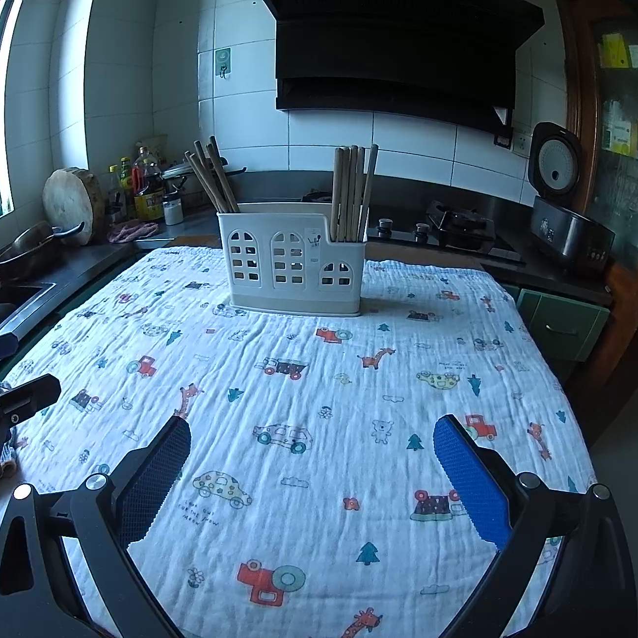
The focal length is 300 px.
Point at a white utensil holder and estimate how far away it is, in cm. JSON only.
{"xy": [284, 266], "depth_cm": 38.6}
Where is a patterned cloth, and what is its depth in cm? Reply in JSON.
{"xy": [314, 515], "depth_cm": 19.8}
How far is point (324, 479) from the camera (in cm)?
22.4
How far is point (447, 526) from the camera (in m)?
0.181
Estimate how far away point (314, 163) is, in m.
1.070
